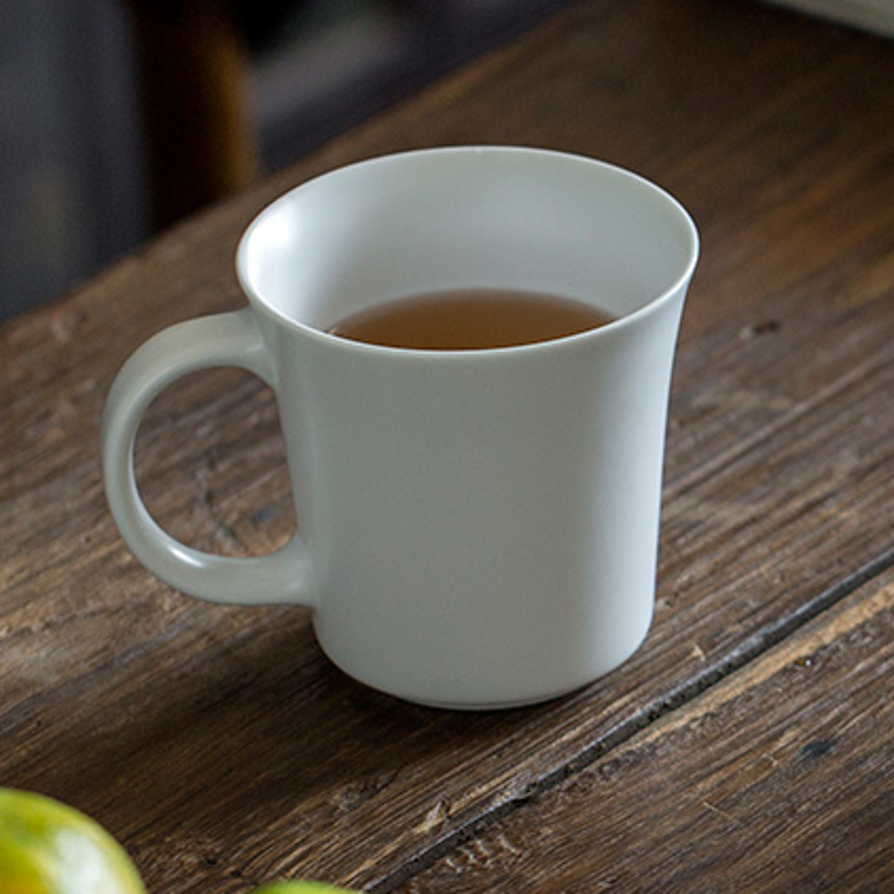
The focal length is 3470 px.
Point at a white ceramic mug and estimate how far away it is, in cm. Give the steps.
Pixel: (448, 441)
Edges: (401, 695), (494, 149)
Size in pixels = √((494 - 401)² + (695 - 149)²) = 554 px
Actual size ≈ 9.9 cm
Distance = focal length × actual size / size in pixels = 3470 × 9.9 / 554 = 62.0 cm
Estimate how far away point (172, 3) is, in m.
0.99
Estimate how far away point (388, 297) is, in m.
0.65
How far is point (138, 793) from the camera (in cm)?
61.3
